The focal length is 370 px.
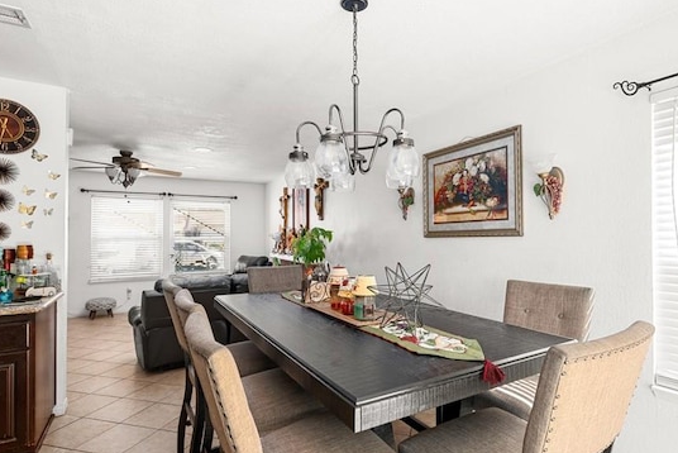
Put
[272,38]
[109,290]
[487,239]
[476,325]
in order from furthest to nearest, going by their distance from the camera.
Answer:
[109,290] → [487,239] → [272,38] → [476,325]

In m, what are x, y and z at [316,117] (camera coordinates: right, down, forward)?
(-0.19, -0.97, 3.39)

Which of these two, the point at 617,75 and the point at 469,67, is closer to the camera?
the point at 617,75

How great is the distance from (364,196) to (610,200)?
2.54m

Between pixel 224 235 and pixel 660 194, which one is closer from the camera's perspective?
pixel 660 194

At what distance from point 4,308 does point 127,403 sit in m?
1.20

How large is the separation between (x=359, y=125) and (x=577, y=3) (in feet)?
7.05

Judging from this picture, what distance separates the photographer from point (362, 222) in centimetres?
422

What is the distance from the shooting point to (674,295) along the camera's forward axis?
66.0 inches

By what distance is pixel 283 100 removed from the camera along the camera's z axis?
3012mm

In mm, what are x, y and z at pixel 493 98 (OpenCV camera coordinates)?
(1125, -924, 2664)

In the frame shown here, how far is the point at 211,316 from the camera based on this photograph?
3.75 meters

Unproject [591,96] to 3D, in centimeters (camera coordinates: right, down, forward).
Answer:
(142, -73, 203)

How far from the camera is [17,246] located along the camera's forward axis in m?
2.69

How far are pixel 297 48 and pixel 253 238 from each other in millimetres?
5731

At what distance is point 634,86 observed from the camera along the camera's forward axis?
183 cm

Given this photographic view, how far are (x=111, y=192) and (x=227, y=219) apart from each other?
1865mm

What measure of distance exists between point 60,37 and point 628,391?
2965 millimetres

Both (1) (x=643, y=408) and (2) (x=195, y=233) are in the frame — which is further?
(2) (x=195, y=233)

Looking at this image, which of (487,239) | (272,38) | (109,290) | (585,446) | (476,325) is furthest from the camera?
(109,290)

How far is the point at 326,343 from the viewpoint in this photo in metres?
1.45

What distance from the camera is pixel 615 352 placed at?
2.98ft

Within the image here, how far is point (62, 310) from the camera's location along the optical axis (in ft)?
9.44
